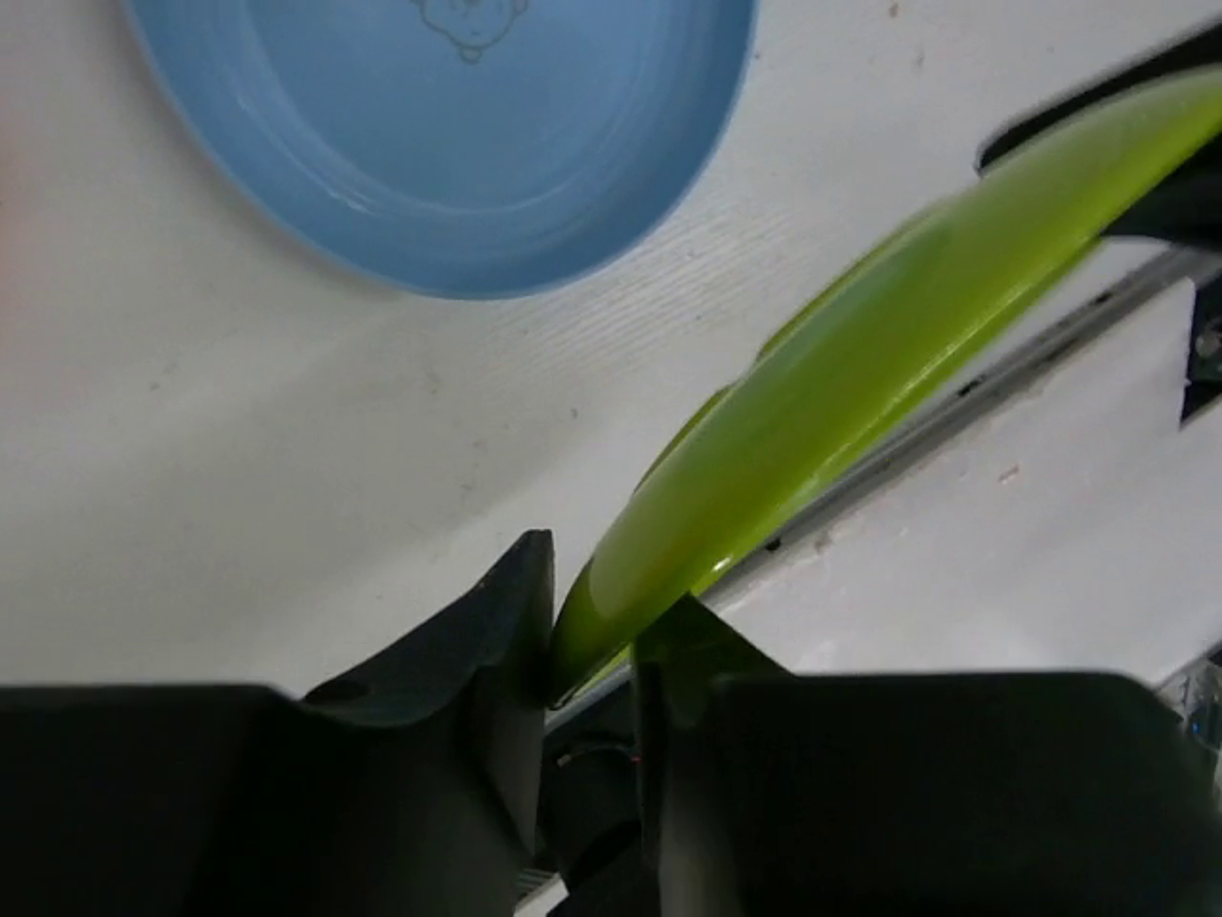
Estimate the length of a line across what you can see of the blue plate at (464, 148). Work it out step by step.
True span: about 16.9 cm
Edges: (209, 149), (711, 149)
Apparent span = 711 - 209 = 502 px
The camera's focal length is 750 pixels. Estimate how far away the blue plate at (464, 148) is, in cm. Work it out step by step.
Distance = focal length * true span / apparent span = 750 * 16.9 / 502 = 25.2 cm
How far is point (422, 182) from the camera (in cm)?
25.8
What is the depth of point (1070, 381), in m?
0.479
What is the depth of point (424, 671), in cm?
8.0
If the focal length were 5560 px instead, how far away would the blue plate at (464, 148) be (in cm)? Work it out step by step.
Distance = focal length * true span / apparent span = 5560 * 16.9 / 502 = 187.2 cm
